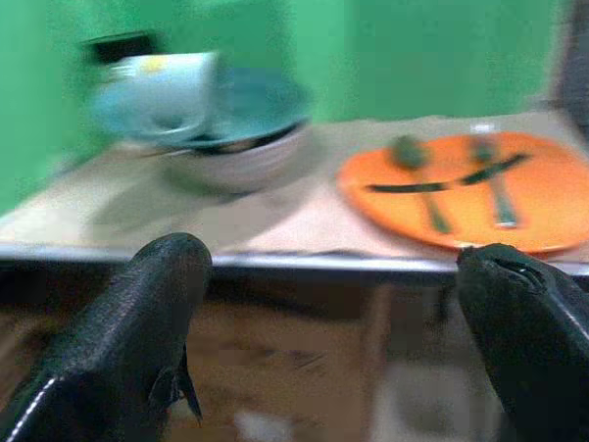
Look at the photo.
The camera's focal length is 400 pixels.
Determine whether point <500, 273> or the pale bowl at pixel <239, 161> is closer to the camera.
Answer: point <500, 273>
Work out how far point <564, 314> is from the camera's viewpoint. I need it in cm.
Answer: 6.5 cm
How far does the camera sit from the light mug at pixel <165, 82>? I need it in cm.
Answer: 32.8 cm
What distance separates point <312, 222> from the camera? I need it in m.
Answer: 0.365 m
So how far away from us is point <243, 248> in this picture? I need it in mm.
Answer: 349 mm
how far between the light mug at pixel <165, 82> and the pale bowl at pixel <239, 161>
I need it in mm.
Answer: 88 mm
